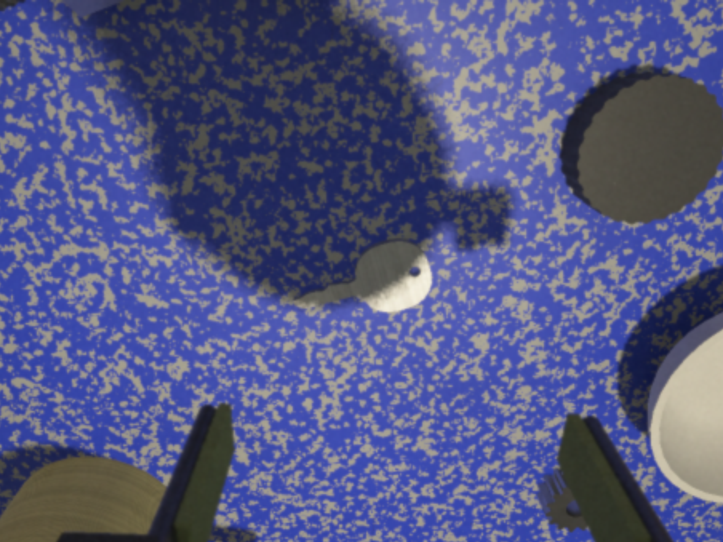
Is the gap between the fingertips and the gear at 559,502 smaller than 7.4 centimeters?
nope

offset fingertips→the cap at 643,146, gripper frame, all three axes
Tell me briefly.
Estimate: 7.7 centimeters right, 4.2 centimeters up and 8.1 centimeters forward.

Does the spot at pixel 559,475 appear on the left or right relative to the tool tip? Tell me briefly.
That's right.

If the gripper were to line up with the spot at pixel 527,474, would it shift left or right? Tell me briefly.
Going by the photo, right.

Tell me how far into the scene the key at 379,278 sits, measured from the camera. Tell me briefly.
The camera is 19.4 centimeters from the key at 379,278.

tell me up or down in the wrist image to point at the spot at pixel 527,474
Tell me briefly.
Down, as the camera sees it.

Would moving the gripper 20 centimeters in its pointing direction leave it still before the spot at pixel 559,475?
nope

